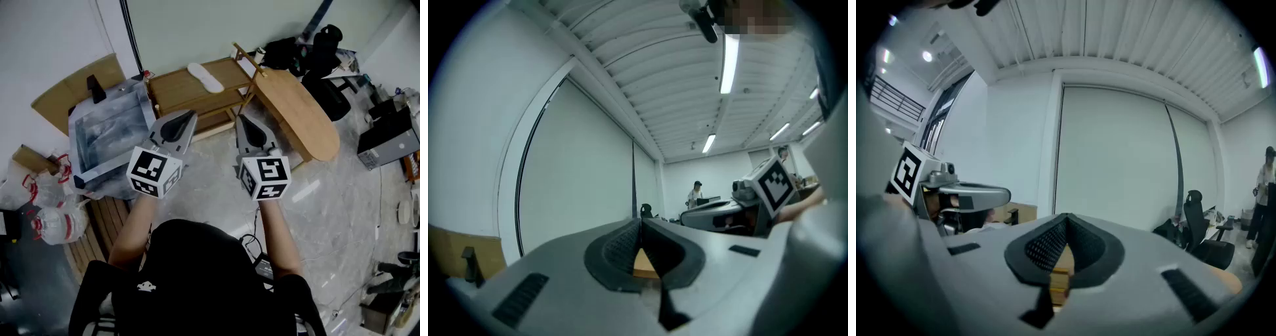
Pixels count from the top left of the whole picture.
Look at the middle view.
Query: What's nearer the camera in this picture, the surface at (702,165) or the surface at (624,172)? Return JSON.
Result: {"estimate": "surface at (624,172)"}
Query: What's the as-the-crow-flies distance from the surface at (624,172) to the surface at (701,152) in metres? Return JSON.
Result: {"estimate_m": 3.88}
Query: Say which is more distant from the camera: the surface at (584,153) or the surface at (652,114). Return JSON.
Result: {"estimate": "surface at (652,114)"}
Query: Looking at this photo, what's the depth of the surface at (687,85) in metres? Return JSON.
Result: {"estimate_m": 1.33}
